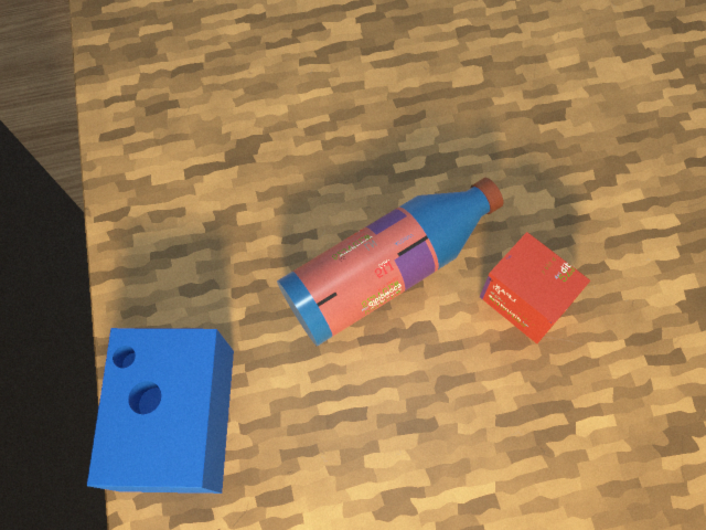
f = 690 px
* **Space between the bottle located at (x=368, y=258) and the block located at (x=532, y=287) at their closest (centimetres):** 3
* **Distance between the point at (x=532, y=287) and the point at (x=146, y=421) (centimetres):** 31
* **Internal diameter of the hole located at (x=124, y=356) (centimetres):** 2
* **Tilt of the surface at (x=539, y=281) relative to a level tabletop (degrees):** 0
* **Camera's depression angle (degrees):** 68
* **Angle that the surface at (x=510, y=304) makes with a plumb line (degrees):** 0
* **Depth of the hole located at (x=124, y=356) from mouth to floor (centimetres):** 2
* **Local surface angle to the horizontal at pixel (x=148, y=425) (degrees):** 0
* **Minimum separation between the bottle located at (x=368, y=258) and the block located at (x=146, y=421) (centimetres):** 6
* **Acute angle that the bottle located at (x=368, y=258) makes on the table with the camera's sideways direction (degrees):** 33
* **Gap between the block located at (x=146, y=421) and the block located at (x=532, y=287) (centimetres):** 22
